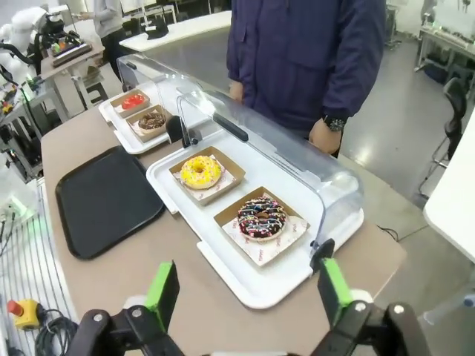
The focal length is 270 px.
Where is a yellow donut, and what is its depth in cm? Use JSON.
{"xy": [200, 172], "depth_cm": 63.6}
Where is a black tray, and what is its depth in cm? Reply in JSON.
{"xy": [107, 200], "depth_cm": 62.7}
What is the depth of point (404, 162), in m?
1.706
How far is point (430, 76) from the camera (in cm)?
277.1
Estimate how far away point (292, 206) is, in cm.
55.9
